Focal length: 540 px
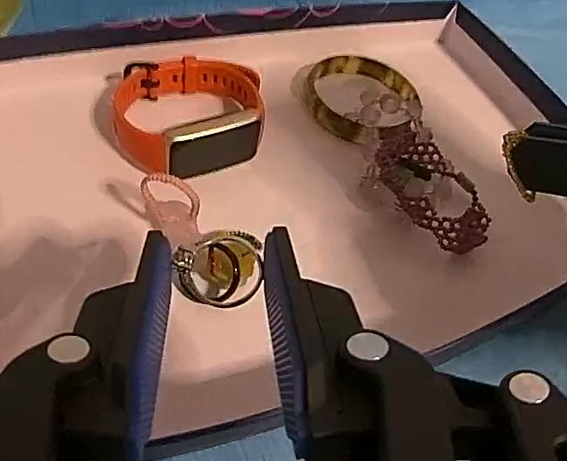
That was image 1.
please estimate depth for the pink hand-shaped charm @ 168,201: approx. 21 cm
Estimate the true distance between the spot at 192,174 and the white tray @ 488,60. approx. 19 cm
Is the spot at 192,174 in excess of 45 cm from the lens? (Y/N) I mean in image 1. N
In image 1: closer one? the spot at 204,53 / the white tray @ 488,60 the spot at 204,53
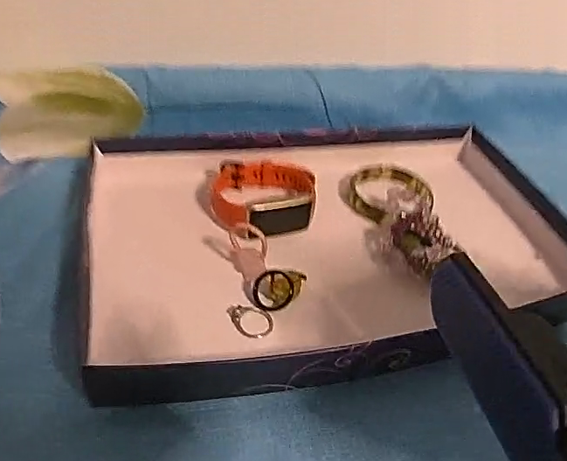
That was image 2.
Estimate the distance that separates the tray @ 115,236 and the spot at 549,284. approx. 27 cm
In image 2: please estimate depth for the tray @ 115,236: approx. 31 cm
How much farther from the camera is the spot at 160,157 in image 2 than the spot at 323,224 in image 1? 14 cm
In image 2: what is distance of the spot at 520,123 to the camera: approx. 51 cm
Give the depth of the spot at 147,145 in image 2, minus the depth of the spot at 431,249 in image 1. 13 cm
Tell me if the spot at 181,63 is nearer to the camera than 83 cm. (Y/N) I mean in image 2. Y
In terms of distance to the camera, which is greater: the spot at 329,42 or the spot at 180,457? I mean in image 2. the spot at 329,42
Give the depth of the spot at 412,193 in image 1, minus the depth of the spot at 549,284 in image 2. -10 cm
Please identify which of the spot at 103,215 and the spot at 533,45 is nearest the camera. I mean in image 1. the spot at 103,215
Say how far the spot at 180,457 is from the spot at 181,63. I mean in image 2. approx. 31 cm
